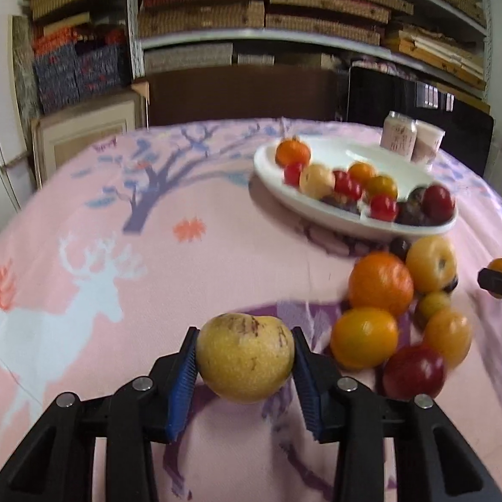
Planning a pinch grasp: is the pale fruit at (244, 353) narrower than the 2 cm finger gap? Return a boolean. false
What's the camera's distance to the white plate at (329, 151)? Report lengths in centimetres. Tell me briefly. Estimated at 36.2 cm.
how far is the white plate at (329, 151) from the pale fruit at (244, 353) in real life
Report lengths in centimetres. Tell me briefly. Roughly 36.9 cm.
